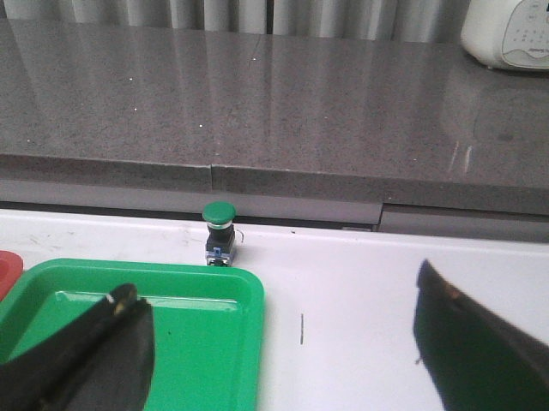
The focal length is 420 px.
Relative to my fingers, the green button is on my left.
In the gripper's forward direction, the gap from the tips to the green button measures 34.7 centimeters.
